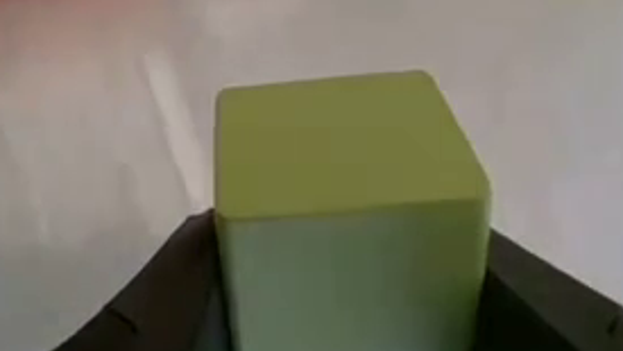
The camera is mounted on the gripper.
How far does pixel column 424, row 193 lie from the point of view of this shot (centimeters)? 8.1 centimeters
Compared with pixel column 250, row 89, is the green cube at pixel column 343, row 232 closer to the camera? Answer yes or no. yes
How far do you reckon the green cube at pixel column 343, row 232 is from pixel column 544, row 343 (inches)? 0.9 inches
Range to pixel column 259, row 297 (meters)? 0.084 meters
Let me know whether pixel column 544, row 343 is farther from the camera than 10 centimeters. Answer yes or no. no
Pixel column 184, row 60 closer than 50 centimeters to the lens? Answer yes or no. yes
